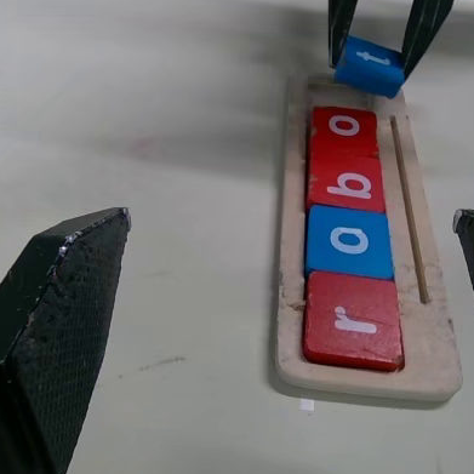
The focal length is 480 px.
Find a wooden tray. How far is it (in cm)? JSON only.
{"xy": [432, 376], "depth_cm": 15.8}
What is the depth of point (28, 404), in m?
0.060
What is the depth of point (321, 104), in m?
0.253
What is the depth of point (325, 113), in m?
0.236
